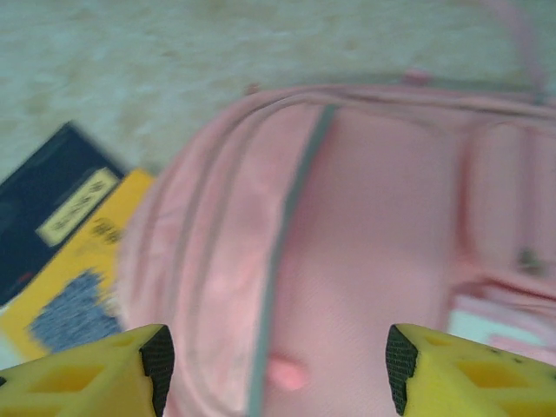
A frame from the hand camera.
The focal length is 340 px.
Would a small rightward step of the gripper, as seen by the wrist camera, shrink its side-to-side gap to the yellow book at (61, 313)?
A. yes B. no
B
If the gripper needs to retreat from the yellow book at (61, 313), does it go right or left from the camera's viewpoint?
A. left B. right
B
